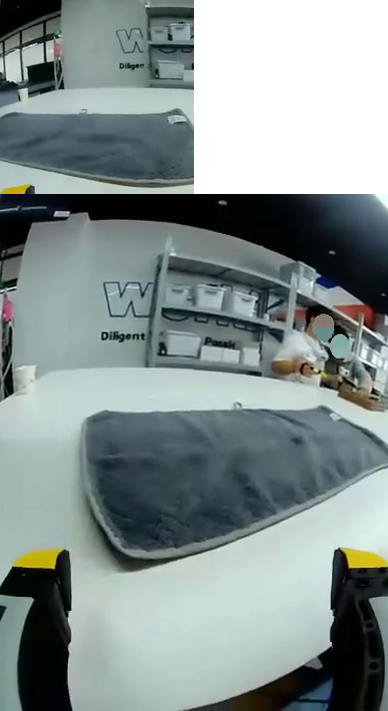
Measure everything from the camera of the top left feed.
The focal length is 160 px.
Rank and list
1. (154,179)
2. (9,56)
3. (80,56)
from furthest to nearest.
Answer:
1. (9,56)
2. (80,56)
3. (154,179)

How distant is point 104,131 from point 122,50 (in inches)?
105.17

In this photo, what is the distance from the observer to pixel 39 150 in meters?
0.324

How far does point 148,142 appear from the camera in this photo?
0.321m

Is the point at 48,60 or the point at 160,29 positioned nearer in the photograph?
the point at 160,29

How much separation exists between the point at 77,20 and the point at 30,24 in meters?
1.934

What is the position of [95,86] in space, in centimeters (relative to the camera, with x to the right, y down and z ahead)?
(-3.1, -19.4, 315.6)

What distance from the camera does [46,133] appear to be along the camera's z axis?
0.415 meters

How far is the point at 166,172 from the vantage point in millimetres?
214

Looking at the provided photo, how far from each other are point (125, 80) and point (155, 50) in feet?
2.531

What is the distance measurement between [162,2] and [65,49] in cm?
207.3

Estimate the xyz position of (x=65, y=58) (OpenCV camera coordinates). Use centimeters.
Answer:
(-66.7, -80.2, 321.4)

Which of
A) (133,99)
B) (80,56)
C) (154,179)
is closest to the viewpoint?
(154,179)

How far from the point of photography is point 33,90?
9.219 feet

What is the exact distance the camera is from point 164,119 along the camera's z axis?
0.444 metres

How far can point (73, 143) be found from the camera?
34.7 cm

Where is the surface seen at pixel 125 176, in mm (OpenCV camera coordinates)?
(40, 121, 220)

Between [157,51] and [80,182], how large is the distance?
276.1 cm

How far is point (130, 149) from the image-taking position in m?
0.300

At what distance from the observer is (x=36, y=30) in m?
4.093

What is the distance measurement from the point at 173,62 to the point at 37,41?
359.5 centimetres

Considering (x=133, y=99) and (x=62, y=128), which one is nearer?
(x=62, y=128)

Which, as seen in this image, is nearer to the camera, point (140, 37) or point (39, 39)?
point (140, 37)
